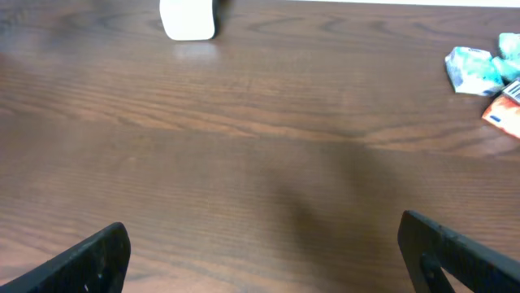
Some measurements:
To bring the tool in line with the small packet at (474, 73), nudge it right.
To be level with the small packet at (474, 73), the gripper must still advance 30.2 centimetres.
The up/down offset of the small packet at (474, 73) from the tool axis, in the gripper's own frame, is 1.1 centimetres up.
